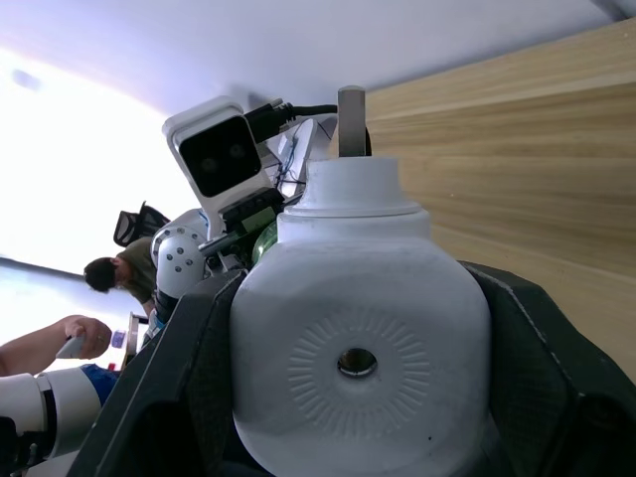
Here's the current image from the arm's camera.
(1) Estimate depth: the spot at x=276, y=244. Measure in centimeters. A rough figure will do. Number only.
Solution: 9
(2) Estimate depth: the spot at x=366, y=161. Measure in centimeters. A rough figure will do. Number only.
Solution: 8
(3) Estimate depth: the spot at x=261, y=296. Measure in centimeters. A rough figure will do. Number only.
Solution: 8
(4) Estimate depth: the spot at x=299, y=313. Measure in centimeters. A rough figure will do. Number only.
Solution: 8
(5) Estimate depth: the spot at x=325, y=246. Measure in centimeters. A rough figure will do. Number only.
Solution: 8
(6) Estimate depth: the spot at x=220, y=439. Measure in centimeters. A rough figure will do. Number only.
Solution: 7
